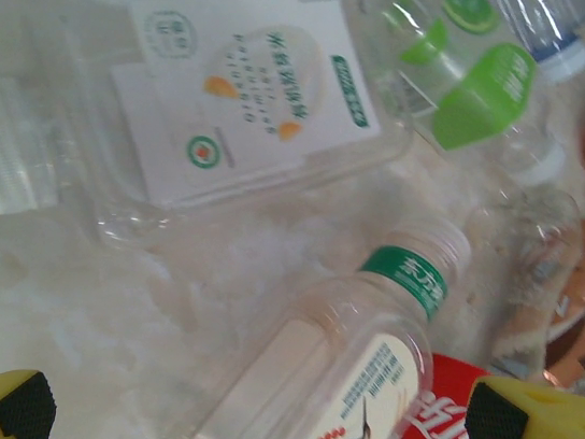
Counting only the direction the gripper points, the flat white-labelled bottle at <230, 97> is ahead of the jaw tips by 8.0 cm.
